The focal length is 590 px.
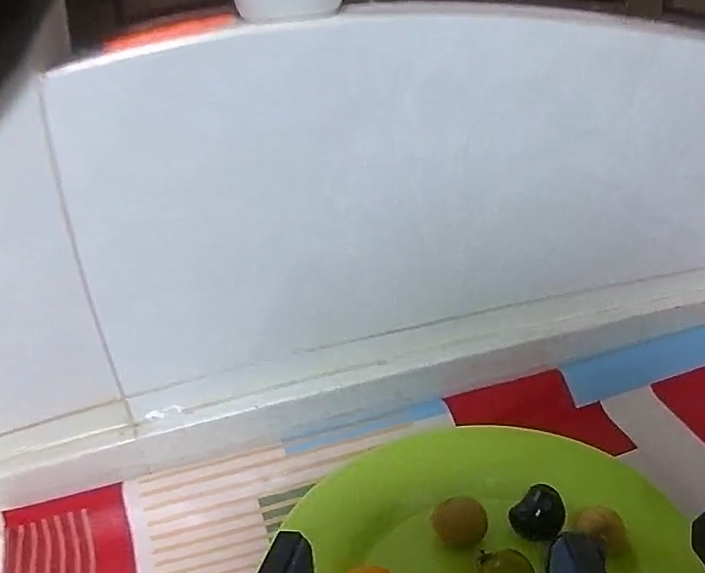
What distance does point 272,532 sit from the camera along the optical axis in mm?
299

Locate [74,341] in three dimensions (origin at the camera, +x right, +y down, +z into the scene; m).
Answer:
(-0.155, 0.024, 0.299)

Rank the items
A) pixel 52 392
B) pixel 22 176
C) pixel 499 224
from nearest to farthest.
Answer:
pixel 22 176
pixel 52 392
pixel 499 224

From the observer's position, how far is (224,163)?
0.937 feet

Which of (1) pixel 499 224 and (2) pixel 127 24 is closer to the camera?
(2) pixel 127 24

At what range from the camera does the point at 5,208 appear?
10.12 inches

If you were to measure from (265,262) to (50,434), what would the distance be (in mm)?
166

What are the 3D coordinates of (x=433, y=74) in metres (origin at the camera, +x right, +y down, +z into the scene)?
(0.039, -0.113, 0.295)

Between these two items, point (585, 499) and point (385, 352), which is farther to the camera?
point (385, 352)

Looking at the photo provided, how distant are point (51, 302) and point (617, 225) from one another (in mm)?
354

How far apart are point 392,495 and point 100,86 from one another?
0.257m

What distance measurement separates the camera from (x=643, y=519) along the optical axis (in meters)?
0.260

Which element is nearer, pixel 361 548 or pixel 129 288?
pixel 361 548

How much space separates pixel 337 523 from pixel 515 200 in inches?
8.35

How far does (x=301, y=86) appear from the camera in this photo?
11.00 inches

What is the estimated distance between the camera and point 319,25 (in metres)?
0.269

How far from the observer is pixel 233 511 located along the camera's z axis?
30.8 centimetres

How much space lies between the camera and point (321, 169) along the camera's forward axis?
302 mm

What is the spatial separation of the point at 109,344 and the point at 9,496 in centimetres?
12.1

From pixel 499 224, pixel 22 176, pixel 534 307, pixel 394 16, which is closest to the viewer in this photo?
pixel 22 176

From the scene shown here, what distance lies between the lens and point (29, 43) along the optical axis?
0.225 m

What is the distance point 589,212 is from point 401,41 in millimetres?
170

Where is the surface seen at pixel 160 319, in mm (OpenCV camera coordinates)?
(-106, 15, 310)
